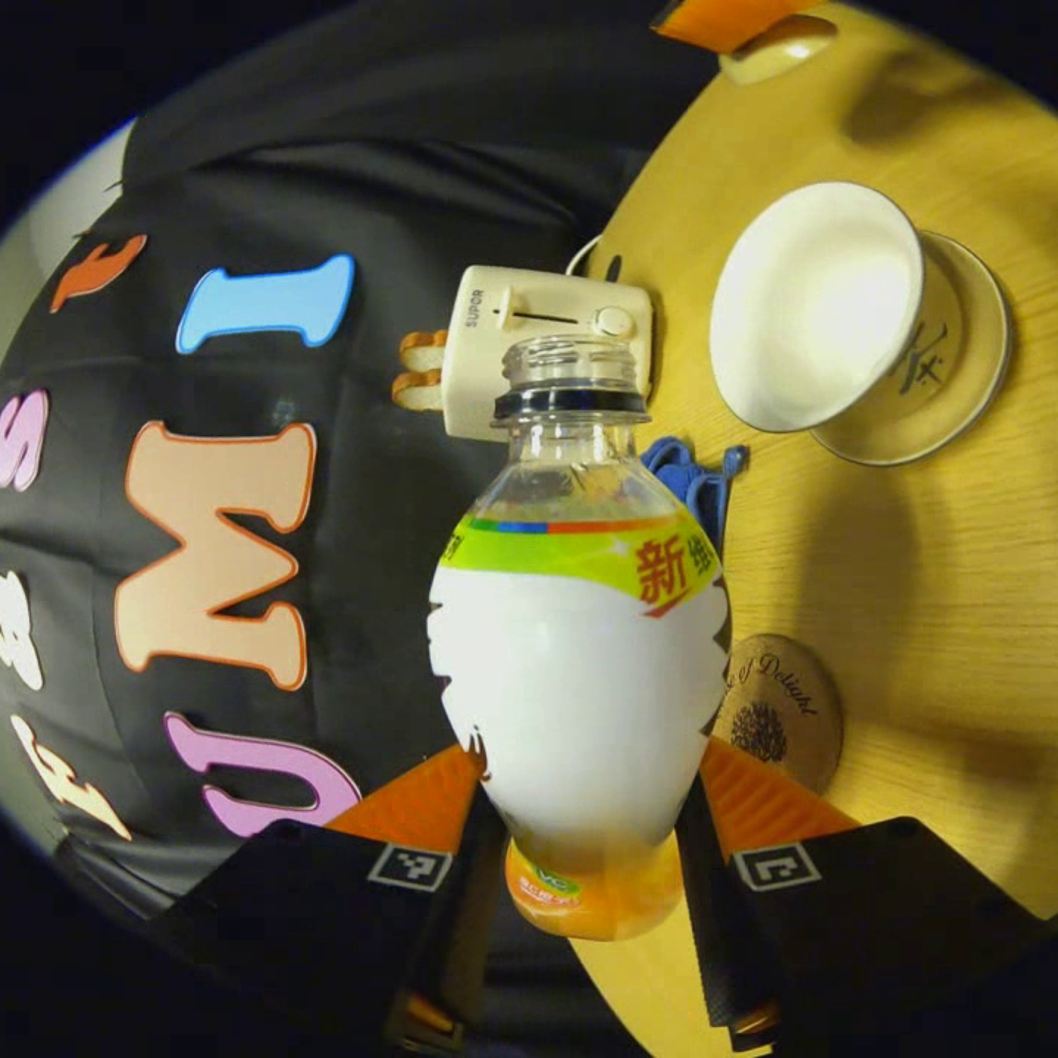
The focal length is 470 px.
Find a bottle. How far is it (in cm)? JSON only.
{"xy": [576, 585], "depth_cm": 7.8}
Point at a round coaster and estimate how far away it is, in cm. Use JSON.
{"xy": [779, 714], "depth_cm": 18.4}
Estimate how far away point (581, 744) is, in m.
0.08
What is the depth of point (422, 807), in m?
0.09
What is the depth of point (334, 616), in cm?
57.7
